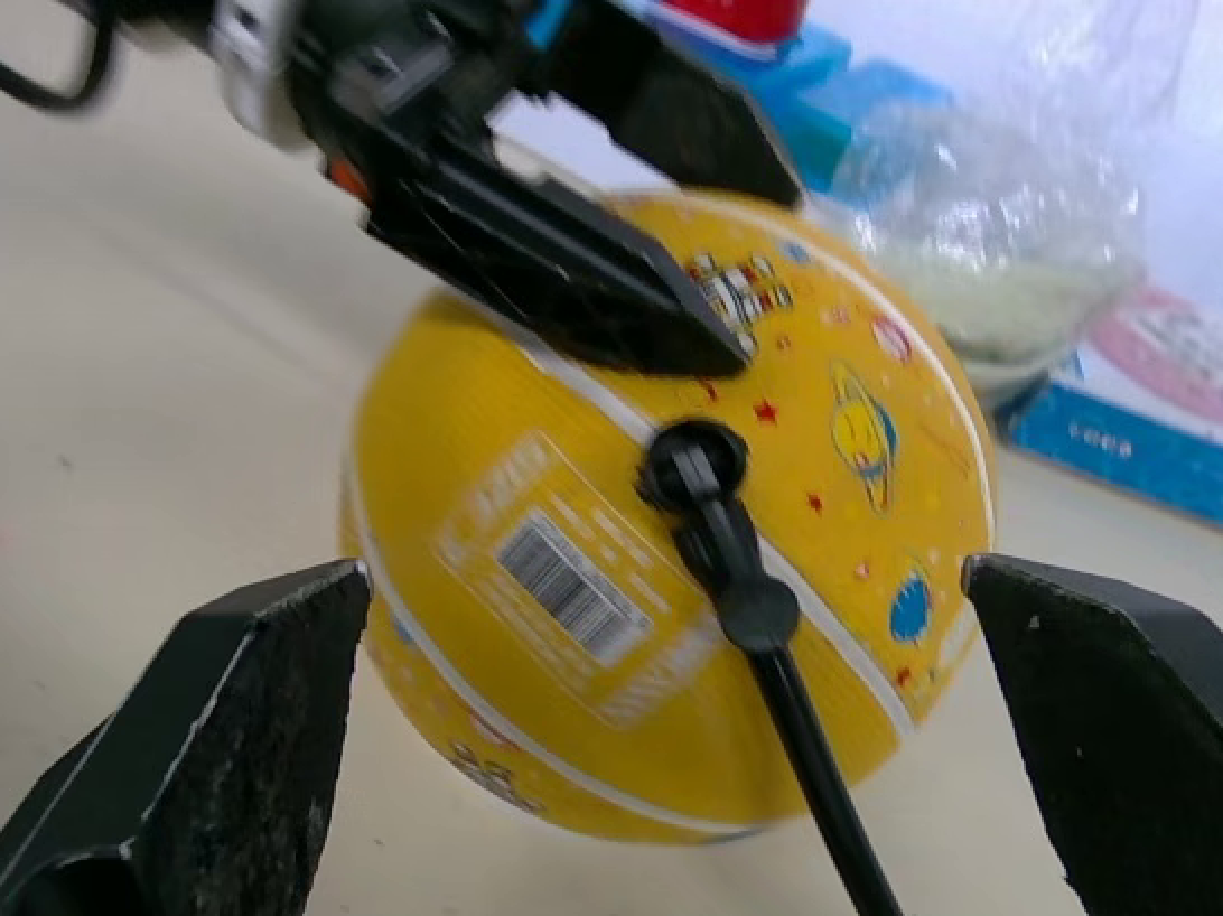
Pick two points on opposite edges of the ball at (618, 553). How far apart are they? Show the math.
Physical span ≈ 14.6 cm
Edges: (384, 677), (960, 372)
Apparent span = √((960 − 384)² + (677 − 372)²) = 652 px
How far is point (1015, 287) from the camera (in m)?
0.397
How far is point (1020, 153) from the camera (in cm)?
41.0
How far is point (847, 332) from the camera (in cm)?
18.2
